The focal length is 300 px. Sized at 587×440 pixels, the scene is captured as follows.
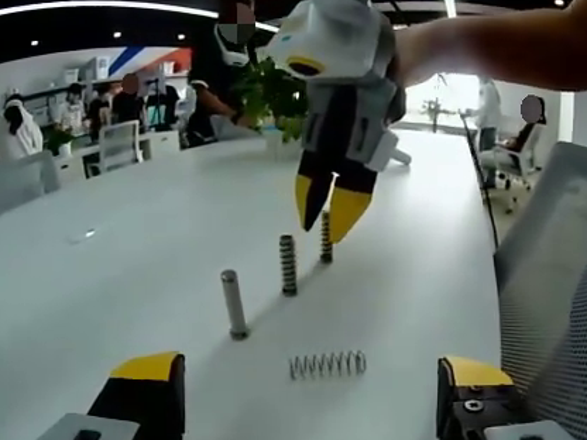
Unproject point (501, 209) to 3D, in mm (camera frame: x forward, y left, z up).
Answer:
(2524, -2122, 111)

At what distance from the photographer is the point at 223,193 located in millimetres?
607

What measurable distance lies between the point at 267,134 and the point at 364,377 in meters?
0.842

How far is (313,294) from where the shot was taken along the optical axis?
27.5 cm

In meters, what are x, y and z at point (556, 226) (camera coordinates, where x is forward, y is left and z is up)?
(0.214, -0.263, -0.006)

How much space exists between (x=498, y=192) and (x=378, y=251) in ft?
11.814

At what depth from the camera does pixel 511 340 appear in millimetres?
186

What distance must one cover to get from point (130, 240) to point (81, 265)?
93mm

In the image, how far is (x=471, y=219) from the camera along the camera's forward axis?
0.416 metres

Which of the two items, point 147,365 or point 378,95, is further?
point 378,95

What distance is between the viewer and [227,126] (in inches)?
57.11

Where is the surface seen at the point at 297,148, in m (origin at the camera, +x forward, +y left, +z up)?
(0.889, -0.009, 0.216)

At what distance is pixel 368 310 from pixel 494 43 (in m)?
0.273

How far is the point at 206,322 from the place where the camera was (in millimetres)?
242

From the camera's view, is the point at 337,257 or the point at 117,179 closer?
the point at 337,257

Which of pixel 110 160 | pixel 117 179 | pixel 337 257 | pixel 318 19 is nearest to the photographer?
pixel 318 19

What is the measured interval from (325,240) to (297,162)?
1.881 feet

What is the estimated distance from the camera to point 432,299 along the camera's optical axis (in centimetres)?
25.0

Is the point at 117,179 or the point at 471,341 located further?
the point at 117,179

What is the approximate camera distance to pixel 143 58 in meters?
3.944

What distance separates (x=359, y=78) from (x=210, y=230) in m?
0.314

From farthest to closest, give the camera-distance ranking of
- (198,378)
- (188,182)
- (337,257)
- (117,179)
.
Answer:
(117,179) > (188,182) > (337,257) > (198,378)

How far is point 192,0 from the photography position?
132.03 inches
